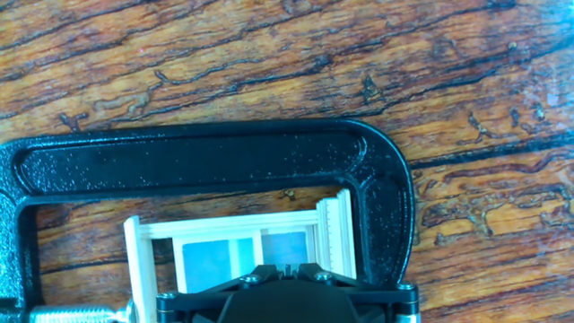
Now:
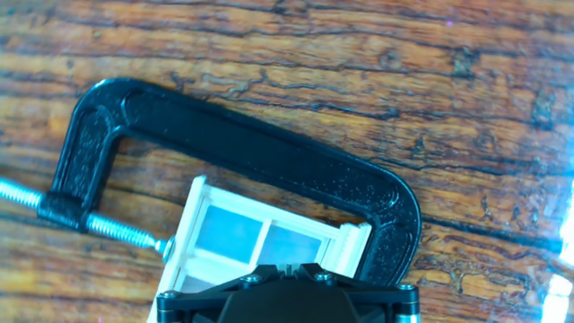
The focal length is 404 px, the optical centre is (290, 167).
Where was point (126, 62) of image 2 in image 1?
[8, 124]
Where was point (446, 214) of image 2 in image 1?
[433, 151]
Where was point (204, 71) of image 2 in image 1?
[94, 99]
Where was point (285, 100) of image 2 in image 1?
[197, 95]
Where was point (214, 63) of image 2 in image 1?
[101, 85]
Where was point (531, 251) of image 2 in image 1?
[553, 154]
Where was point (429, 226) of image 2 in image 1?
[419, 173]
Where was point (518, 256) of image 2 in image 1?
[540, 165]
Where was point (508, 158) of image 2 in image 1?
[479, 57]
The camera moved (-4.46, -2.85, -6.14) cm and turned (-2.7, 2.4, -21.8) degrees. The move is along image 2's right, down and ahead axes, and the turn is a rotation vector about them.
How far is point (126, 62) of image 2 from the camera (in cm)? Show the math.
In image 1: (8, 124)
Lens distortion: small
Corrected for the turn = (8, 124) rotated by (2.7, -2.4, 21.8) degrees = (21, -6)
Disparity in x = 21 − 126 = -105 px
Pixels from centre = 21 − 290 = -269 px
Depth = (focal length × move right − pixels from centre × move ahead) / disparity = (404 × (-4.46) − (-269) × (-6.14)) / (-105) = (-1801.84 − 1651.66) / (-105) = -3453.5 / (-105) = 32.9 cm
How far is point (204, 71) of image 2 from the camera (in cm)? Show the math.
In image 1: (94, 99)
Lens distortion: small
Corrected for the turn = (94, 99) rotated by (2.7, -2.4, 21.8) degrees = (115, 4)
Disparity in x = 115 − 204 = -89 px
Pixels from centre = 115 − 290 = -175 px
Depth = (focal length × move right − pixels from centre × move ahead) / disparity = (404 × (-4.46) − (-175) × (-6.14)) / (-89) = (-1801.84 − 1074.5) / (-89) = -2876.34 / (-89) = 32.3 cm
